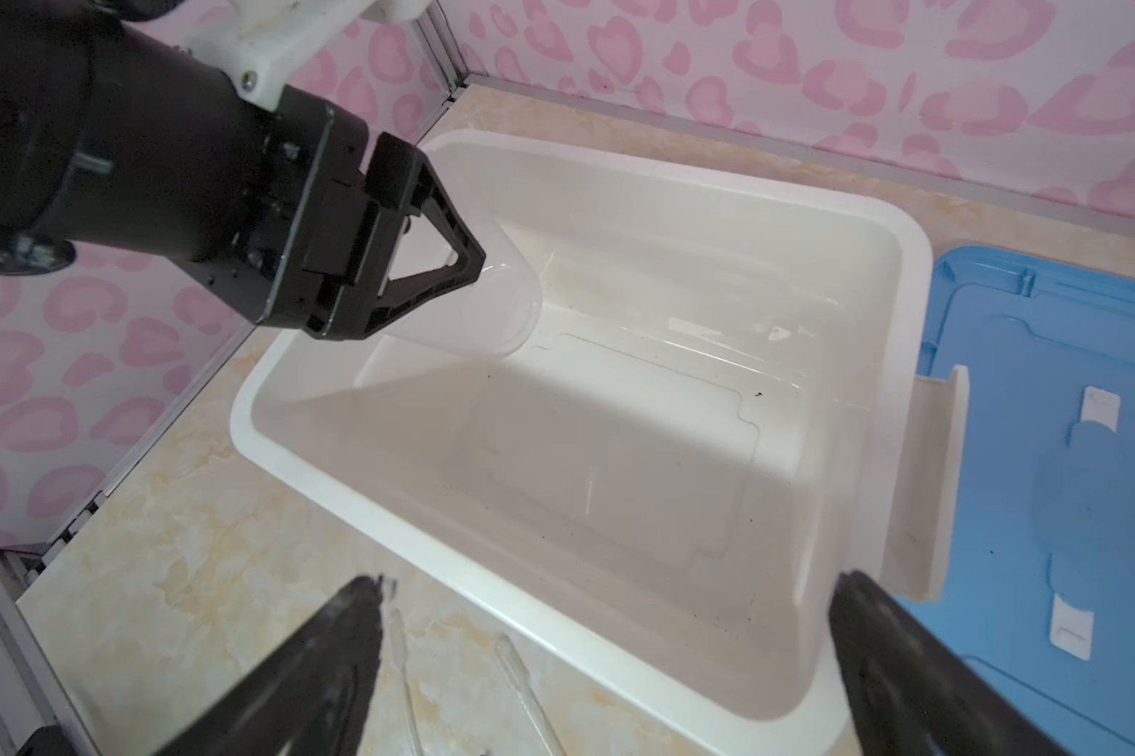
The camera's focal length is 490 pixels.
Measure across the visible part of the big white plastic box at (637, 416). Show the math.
Real size ≈ 23.9 cm
Edges: (506, 622), (786, 183)
Apparent size = √((786 - 506)² + (622 - 183)²) = 521 px
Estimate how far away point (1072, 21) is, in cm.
34.2
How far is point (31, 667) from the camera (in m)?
0.409
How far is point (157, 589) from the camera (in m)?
0.421
